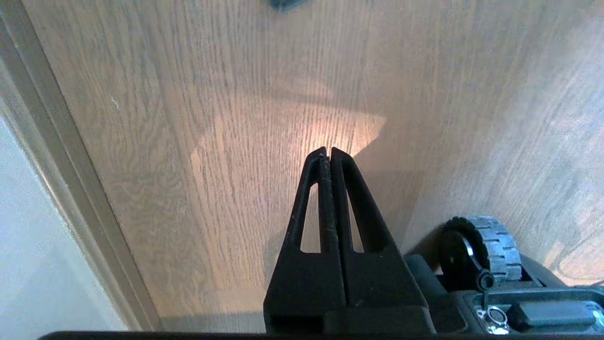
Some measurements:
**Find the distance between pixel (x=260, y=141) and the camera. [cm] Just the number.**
42.9

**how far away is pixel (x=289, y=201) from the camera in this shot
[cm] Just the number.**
49.6

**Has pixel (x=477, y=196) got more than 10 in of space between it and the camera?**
yes

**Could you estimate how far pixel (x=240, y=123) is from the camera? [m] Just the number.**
0.409

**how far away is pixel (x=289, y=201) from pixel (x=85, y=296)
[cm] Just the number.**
32.4

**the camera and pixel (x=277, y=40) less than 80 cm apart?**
yes

